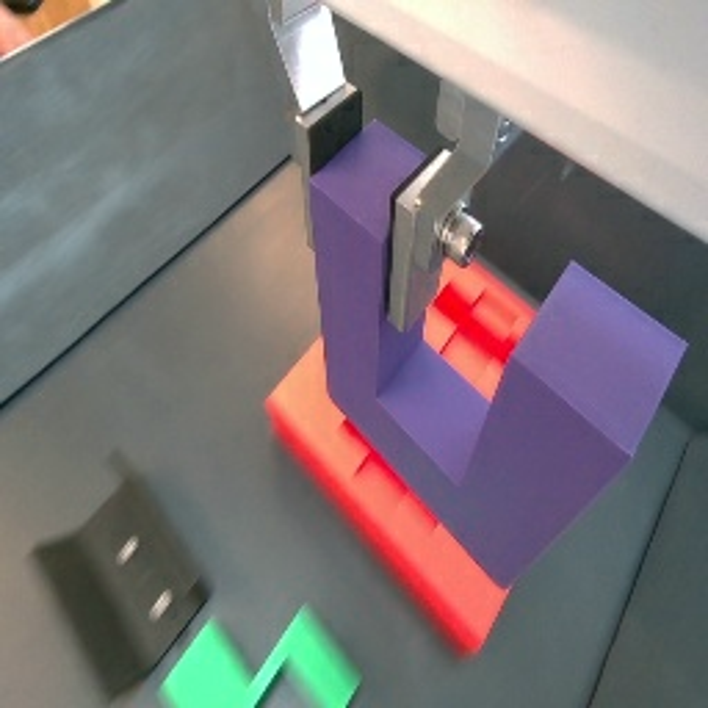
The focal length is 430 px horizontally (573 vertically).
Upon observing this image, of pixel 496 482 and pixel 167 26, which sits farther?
pixel 167 26

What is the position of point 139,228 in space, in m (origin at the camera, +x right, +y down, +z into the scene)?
(-0.243, -0.111, 0.505)

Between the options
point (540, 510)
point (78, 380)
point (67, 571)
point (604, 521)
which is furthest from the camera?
point (78, 380)

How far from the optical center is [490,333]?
1.472 feet

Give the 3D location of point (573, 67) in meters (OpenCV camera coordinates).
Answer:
(0.032, -0.030, 0.060)

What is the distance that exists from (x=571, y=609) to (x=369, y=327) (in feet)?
1.116

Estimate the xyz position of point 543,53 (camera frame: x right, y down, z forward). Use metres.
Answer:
(0.029, -0.033, 0.062)

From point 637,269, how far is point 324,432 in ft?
1.083

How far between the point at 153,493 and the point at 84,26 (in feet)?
1.285

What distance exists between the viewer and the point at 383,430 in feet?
0.609

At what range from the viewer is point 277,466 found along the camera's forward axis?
42.4 cm

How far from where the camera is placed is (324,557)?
1.277ft

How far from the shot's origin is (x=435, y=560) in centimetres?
33.6

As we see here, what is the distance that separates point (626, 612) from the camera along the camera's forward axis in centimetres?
36.5

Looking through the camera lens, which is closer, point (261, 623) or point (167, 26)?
point (261, 623)

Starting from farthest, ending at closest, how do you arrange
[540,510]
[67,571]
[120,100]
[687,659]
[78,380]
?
[120,100] → [78,380] → [67,571] → [687,659] → [540,510]

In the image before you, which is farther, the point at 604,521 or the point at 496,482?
the point at 604,521

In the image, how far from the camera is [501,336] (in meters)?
0.441

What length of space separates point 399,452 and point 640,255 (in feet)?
1.201

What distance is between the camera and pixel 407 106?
53.3 centimetres

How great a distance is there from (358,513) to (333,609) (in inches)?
2.62

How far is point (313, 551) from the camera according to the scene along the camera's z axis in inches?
15.39

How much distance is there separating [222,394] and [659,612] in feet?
1.379
